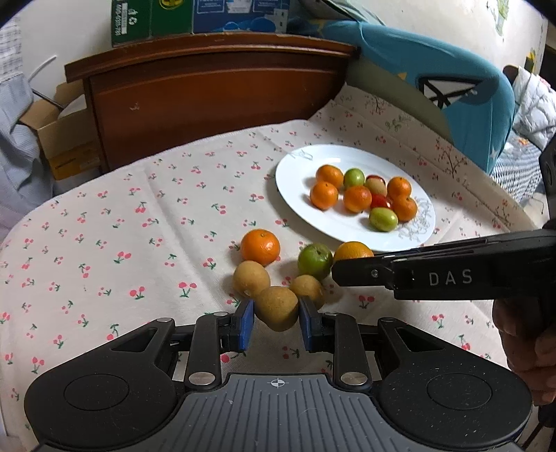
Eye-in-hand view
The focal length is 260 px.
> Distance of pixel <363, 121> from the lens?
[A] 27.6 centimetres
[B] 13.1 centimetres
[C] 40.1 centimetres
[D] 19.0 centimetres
C
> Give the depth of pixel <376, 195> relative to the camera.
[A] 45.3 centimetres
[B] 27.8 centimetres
B
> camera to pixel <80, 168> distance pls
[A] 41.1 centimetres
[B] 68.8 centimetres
A
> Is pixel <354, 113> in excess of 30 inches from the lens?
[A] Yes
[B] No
B
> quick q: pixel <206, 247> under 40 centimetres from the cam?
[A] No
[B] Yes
B
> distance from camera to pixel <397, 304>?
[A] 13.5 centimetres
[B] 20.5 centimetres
B
